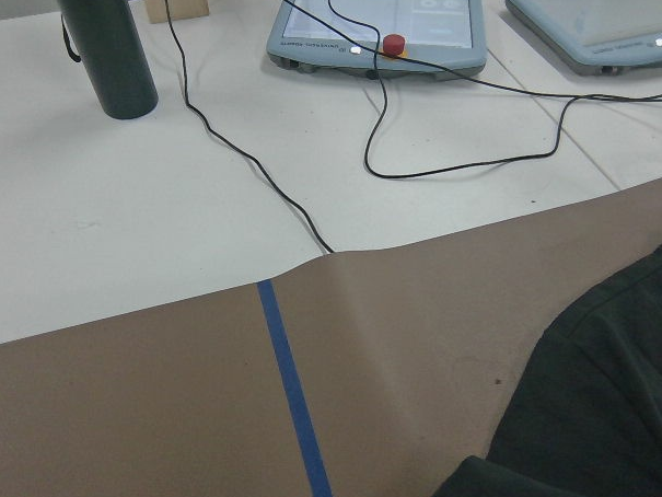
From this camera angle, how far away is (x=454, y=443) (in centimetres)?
28.6

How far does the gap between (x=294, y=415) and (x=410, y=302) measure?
0.356ft

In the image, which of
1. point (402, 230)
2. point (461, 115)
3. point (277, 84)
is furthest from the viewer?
point (277, 84)

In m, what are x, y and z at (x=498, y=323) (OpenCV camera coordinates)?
(0.111, 0.050, 0.336)

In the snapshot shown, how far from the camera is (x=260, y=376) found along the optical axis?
31.2 centimetres

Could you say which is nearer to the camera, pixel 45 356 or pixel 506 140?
pixel 45 356

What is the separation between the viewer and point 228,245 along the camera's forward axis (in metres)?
0.51

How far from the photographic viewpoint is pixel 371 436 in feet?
0.95

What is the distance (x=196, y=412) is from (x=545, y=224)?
0.28 meters

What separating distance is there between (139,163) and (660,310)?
20.72 inches

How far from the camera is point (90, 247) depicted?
51.0 centimetres

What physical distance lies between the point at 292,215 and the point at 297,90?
8.91 inches

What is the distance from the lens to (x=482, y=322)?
1.103ft

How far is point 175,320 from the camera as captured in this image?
33.8 centimetres

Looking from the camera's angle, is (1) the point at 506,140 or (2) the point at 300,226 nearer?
(2) the point at 300,226

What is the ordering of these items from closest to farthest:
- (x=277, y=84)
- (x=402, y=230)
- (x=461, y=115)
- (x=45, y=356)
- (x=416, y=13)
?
(x=45, y=356), (x=402, y=230), (x=461, y=115), (x=277, y=84), (x=416, y=13)

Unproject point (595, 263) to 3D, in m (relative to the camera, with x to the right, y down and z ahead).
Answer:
(0.191, 0.011, 0.366)

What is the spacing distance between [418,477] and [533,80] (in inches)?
23.38

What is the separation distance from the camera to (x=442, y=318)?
0.34m

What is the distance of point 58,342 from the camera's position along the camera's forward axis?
328mm

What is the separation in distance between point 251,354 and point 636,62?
0.66m

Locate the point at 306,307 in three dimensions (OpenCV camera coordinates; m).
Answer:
(-0.016, 0.039, 0.343)

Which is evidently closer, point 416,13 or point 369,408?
point 369,408
